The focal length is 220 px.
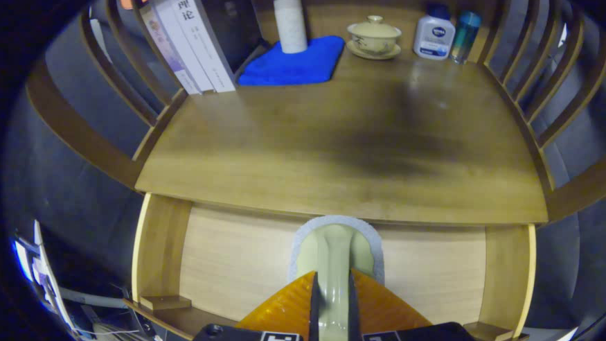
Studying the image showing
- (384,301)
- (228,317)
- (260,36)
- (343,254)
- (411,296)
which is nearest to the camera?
(384,301)

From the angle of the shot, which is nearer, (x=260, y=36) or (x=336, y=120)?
(x=336, y=120)

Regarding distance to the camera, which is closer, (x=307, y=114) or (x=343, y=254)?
(x=343, y=254)

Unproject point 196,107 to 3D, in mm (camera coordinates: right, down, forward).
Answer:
(-174, -117, 315)

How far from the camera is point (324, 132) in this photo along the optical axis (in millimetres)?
237

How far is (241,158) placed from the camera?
24.0 centimetres

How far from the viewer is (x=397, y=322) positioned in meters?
0.065

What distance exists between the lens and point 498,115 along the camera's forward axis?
0.211 metres

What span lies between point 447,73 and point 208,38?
0.357 metres

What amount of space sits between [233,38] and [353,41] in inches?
7.37

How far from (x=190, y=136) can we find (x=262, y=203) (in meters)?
0.168

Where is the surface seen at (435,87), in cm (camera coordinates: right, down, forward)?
(17.9, -13.9, 25.3)

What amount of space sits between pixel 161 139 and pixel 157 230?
15.6cm

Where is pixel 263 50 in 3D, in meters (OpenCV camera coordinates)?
(-0.082, -0.255, 0.352)

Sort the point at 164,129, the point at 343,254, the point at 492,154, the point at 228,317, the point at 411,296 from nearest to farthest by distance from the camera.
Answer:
the point at 343,254, the point at 492,154, the point at 411,296, the point at 228,317, the point at 164,129

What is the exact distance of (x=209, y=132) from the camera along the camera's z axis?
0.273 m

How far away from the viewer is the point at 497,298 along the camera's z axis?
15.2cm

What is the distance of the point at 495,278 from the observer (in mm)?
175

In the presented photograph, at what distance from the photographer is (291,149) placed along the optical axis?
23.3 centimetres

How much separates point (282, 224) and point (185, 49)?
32.8 centimetres

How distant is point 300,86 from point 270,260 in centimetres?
27.9

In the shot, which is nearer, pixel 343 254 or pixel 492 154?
pixel 343 254

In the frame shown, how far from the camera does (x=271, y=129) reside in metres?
0.254
